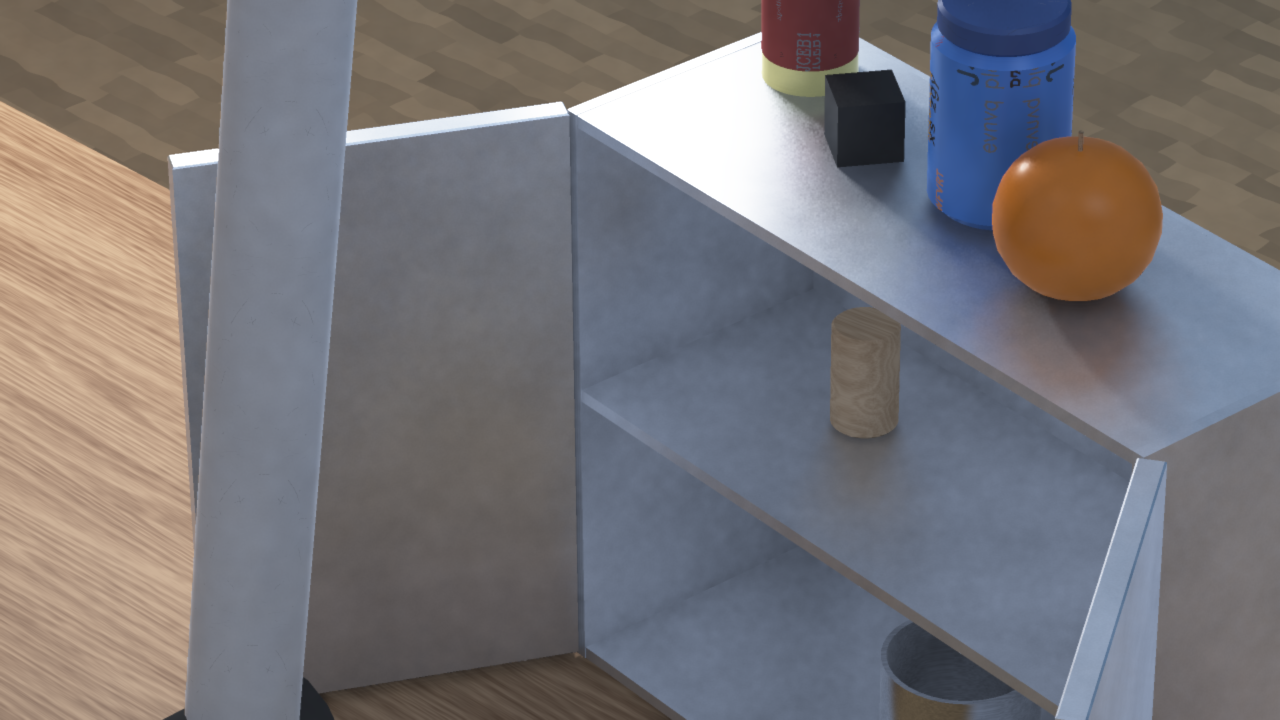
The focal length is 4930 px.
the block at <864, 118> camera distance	2.49m.
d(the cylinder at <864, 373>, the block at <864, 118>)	0.15m.
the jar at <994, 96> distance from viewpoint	2.40m.
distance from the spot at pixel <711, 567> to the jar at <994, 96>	0.46m.
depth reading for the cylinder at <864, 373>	2.57m.
